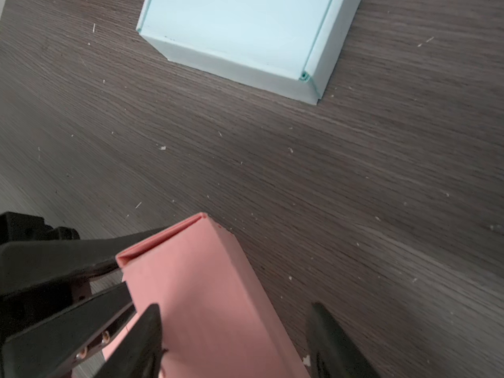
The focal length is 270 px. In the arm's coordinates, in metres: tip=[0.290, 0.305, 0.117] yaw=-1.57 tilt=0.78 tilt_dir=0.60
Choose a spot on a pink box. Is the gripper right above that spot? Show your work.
Pink box: at (230, 356)
Going straight down, the gripper lands at: (236, 314)
Error right in the picture ~ 0.000 m
Error up in the picture ~ -0.011 m
Picture right, in the arm's axes = (cos(yaw), sin(yaw)) = (cos(-1.57), sin(-1.57)) = (0.001, -1.000)
Picture up, in the arm's axes = (-sin(yaw), cos(yaw)) = (1.000, 0.001)
Move = error right * picture right + error up * picture up = 0.000 * (0.001, -1.000) + (-0.011) * (1.000, 0.001) = (-0.011, 0.000) m
Target = tip + move = (0.290, 0.305) + (-0.011, 0.000) = (0.279, 0.305) m
Length of the move = sqrt((-0.011)**2 + 0.000**2) = 0.011 m
Lined up (within 0.02 m)? 0.011 < 0.02, so yes
